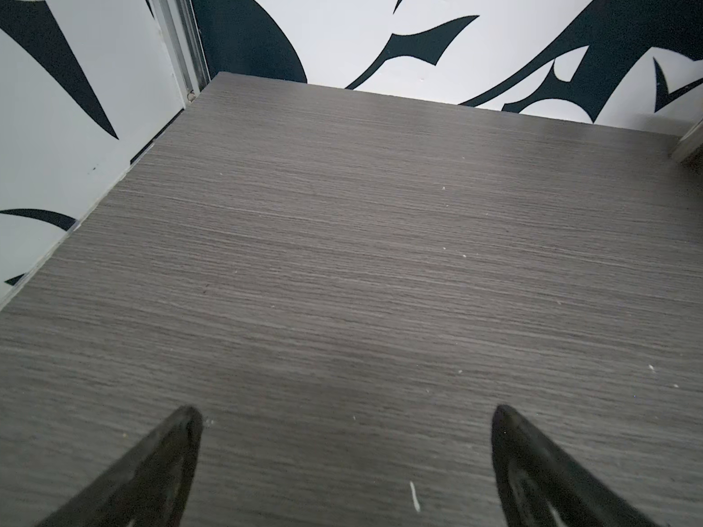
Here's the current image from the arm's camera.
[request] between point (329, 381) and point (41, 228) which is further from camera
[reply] point (41, 228)
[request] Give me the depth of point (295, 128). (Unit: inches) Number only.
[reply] 12.4
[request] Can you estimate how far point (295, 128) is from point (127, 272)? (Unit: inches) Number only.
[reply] 8.1
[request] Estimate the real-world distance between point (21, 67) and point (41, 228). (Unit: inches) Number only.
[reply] 4.7
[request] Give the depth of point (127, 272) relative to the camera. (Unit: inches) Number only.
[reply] 7.7
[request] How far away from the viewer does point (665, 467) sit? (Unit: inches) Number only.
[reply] 6.1
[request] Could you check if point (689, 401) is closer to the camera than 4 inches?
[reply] nope
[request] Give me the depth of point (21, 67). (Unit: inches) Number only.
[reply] 8.6
